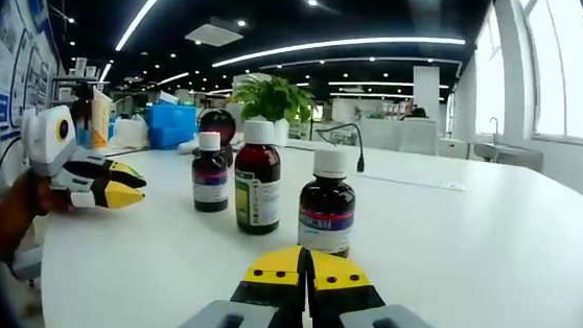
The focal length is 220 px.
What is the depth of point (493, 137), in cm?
202.2
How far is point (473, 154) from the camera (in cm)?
204.4
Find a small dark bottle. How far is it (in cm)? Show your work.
Location: (326, 198)
Opposite edges: (300, 200), (354, 204)
Size in pixels = √((354 − 300)² + (204 − 200)²) = 54 px
Physical size ≈ 4.4 cm
Depth = focal length × physical size / size in pixels = 220 × 4.4 / 54 = 17.9 cm
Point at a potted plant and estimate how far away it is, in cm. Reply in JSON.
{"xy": [273, 99], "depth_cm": 91.1}
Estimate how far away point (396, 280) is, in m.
0.148
